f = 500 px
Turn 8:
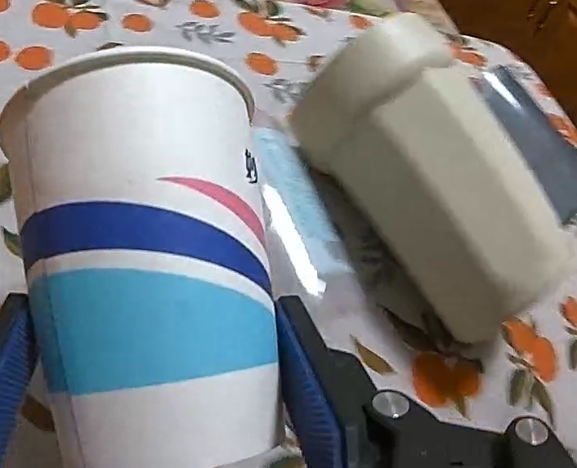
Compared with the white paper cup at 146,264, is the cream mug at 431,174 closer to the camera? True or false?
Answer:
false
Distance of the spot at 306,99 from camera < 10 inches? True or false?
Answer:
true
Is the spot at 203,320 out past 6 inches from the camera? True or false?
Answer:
false
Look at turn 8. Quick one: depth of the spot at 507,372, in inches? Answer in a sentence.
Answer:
The distance between the lens and the spot at 507,372 is 9.4 inches.
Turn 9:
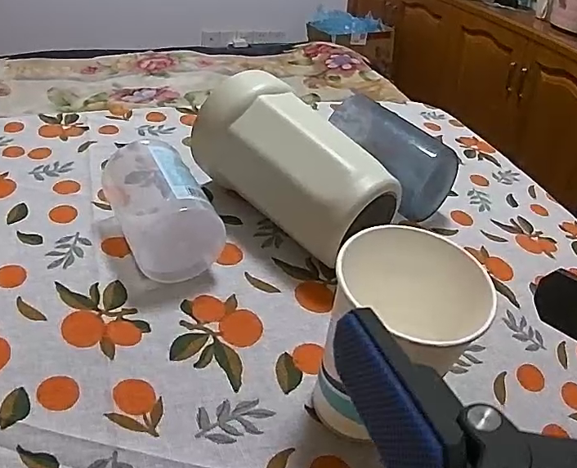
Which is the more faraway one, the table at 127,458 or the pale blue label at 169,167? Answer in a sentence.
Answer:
Looking at the table at 127,458 and the pale blue label at 169,167, the one further back is the pale blue label.
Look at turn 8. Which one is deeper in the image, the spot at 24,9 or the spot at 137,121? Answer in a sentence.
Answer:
Ranking the spot at 137,121 and the spot at 24,9 by depth, the farther comes out as the spot at 24,9.
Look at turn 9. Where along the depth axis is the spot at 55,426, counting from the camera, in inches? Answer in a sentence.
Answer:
The estimated depth of the spot at 55,426 from the camera is 7.9 inches.
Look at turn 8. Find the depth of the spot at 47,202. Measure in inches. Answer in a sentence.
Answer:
Measured from the camera, the spot at 47,202 is 3.6 inches away.
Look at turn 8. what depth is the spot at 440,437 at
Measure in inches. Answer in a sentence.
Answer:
The spot at 440,437 appears at a camera distance of 3.0 inches.
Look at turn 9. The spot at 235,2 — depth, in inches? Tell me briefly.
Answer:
The spot at 235,2 sits 83.9 inches from the camera.
